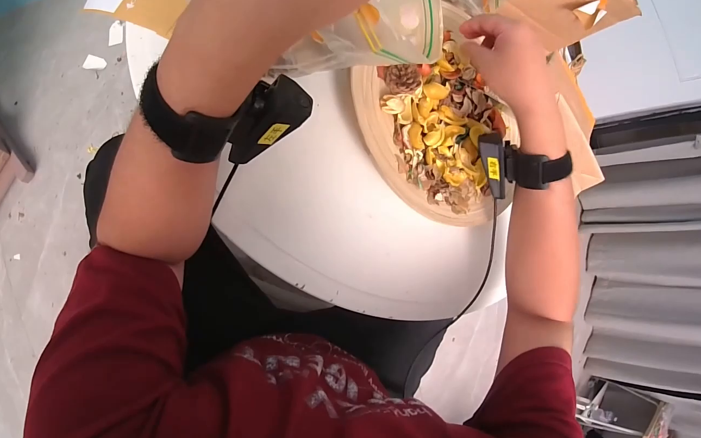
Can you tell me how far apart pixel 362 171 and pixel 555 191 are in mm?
206

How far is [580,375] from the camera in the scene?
6.510ft

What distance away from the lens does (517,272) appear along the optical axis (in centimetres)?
33.2

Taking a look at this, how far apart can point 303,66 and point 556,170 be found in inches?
9.71

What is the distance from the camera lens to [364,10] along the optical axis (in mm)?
168

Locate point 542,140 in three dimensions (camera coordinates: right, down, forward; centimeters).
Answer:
(18.2, -7.4, 27.4)

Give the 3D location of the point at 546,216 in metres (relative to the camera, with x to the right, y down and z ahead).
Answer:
(0.193, -0.002, 0.289)

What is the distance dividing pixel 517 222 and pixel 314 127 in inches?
9.42

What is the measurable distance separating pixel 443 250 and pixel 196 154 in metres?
0.322

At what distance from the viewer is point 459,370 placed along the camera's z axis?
4.012ft

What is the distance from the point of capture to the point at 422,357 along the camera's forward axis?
600 mm

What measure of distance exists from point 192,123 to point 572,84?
0.705 metres

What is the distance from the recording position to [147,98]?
0.485 ft

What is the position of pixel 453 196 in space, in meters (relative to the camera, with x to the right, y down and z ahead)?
(0.120, -0.027, 0.375)

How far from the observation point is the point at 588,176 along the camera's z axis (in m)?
0.488

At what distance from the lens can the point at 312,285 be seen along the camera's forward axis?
13.07 inches

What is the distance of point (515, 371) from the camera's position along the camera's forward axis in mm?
284
